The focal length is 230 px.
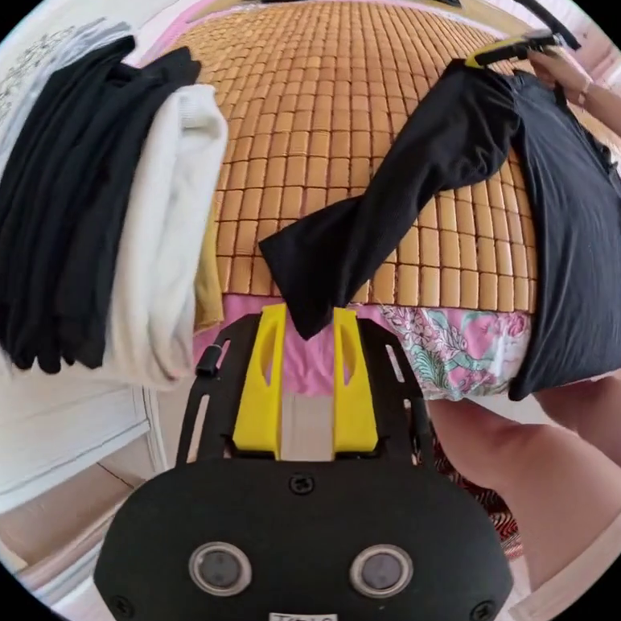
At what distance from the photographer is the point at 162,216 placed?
13.6 cm

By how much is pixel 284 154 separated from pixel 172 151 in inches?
5.57

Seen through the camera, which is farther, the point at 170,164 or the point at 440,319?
the point at 440,319

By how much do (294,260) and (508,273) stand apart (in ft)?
0.807

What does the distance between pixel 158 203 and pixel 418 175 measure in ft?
0.796

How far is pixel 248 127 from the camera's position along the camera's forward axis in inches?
9.36

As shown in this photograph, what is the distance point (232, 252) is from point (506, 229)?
0.323m

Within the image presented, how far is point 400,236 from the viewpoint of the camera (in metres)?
0.207

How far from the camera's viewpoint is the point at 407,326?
217 millimetres

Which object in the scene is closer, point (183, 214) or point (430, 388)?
point (183, 214)

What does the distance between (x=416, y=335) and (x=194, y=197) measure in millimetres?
241

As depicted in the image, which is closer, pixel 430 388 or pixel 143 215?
pixel 143 215

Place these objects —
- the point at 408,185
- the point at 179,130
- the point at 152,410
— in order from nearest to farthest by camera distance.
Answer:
the point at 179,130 → the point at 408,185 → the point at 152,410

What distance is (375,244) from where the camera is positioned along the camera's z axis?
0.676 ft

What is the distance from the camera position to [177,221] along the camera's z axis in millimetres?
148

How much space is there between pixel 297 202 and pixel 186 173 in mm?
118

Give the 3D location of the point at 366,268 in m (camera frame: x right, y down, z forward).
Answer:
(0.053, -0.040, 0.210)

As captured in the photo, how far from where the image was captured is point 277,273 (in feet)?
0.748

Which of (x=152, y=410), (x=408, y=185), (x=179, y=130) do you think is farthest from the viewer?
(x=152, y=410)

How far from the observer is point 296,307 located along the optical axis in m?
0.225

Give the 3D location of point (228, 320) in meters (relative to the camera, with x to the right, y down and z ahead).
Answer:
(-0.092, 0.011, 0.245)

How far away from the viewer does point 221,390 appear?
0.247 ft

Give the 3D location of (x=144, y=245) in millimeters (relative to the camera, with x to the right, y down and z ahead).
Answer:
(-116, -45, 129)
